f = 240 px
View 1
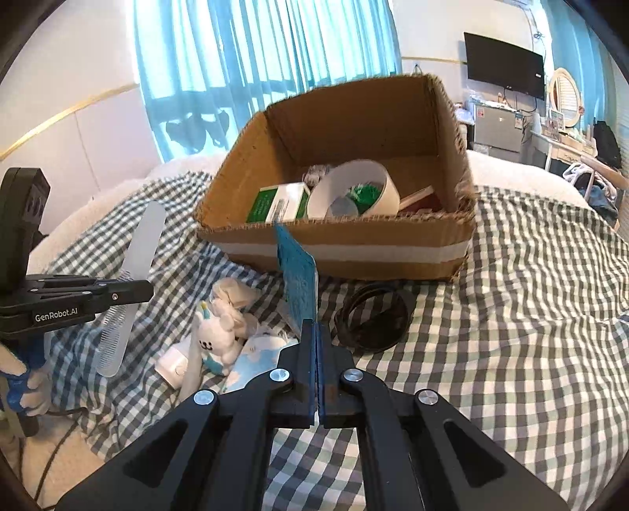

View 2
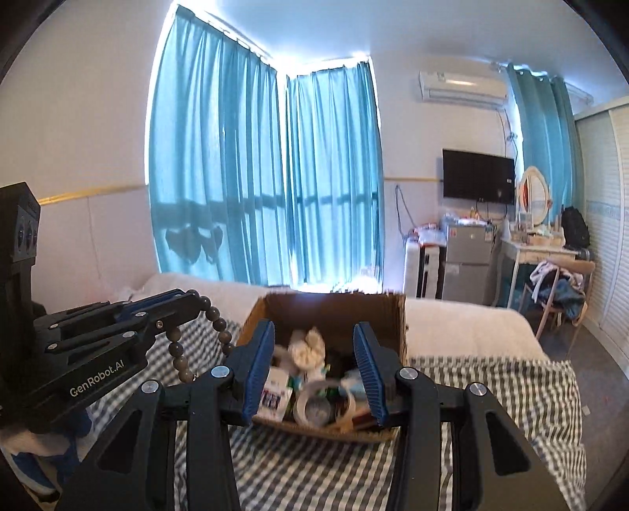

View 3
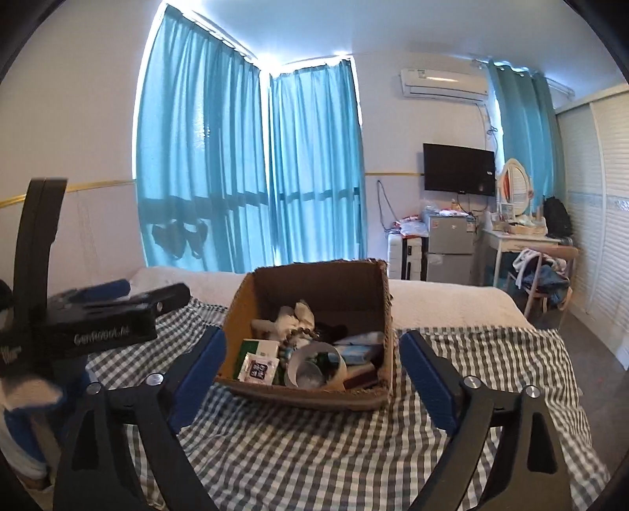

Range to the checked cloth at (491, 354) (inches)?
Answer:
13.8 inches
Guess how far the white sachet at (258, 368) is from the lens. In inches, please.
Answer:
14.9 inches
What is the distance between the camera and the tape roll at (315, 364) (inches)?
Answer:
14.3 inches
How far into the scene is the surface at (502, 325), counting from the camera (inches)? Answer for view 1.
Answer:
6.3 inches
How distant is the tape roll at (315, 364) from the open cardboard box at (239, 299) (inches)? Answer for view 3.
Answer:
7.2 inches
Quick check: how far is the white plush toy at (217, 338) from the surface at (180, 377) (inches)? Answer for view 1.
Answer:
3.0 inches
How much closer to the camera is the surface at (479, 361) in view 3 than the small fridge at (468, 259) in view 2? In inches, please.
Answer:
49.5 inches
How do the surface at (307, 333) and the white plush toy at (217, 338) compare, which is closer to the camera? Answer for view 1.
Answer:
the surface at (307, 333)
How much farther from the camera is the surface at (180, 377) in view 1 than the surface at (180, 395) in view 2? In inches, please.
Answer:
5.9 inches
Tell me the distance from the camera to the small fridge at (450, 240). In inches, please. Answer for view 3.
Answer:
66.6 inches
